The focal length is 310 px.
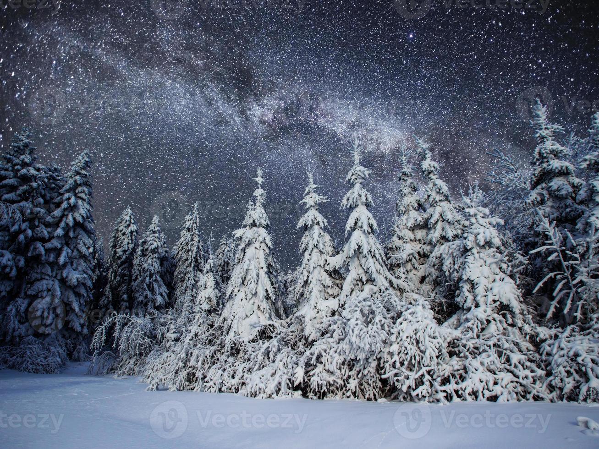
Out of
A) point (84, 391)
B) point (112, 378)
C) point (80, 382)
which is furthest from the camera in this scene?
point (112, 378)

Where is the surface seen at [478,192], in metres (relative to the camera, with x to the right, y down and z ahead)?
(7.35, -1.32, 12.42)

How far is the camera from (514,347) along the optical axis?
976 centimetres

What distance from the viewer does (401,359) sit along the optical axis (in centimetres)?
975

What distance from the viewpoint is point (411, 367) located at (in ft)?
31.8

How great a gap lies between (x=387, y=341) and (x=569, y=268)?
7680 mm

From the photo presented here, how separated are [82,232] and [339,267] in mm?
21096

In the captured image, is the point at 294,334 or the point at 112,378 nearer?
the point at 294,334

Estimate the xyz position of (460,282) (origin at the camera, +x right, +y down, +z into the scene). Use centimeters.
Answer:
(642, 231, 1205)

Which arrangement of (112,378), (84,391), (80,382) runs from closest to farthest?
1. (84,391)
2. (80,382)
3. (112,378)

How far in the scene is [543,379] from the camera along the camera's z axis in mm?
9066

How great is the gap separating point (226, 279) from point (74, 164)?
19.0 meters

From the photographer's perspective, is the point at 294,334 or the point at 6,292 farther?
the point at 6,292

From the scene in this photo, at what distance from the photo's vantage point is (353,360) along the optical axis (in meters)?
11.2

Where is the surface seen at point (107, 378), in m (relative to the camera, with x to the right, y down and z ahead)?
(-11.76, 9.46, 19.05)

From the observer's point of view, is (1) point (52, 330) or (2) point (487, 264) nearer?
(2) point (487, 264)

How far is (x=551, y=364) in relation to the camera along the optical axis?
9062mm

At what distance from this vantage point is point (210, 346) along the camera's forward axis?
15.5m

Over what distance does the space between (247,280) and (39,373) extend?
1444 centimetres

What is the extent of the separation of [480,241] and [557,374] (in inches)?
186

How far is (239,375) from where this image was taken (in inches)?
521

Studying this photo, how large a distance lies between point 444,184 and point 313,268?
9.15 meters

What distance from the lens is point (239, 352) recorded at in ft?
50.4
